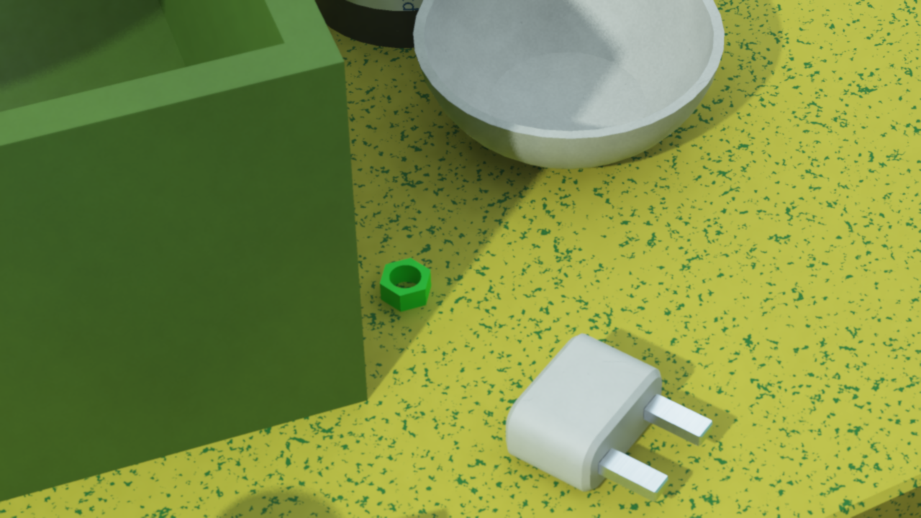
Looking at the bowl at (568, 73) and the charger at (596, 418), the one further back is the bowl.
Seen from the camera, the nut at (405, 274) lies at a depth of 696 mm.
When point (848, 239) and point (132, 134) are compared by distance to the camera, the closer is point (132, 134).
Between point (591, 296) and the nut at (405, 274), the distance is 52 mm.
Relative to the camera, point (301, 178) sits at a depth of 604 mm.
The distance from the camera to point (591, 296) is 693 mm.
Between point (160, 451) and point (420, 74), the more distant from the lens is point (420, 74).
